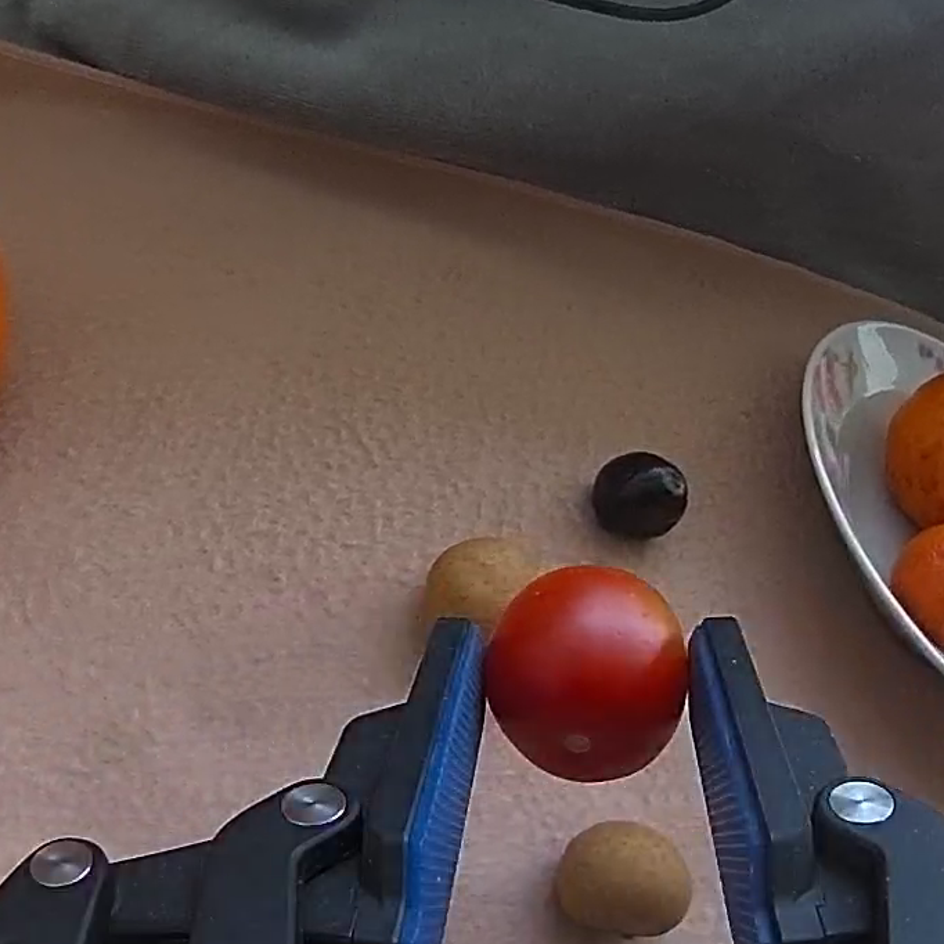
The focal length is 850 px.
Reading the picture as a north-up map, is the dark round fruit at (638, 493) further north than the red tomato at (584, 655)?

yes

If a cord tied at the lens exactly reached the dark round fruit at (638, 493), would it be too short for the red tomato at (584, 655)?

no

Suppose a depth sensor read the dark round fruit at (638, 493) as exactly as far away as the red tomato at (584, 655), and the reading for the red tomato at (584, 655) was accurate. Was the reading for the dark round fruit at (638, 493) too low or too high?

too low

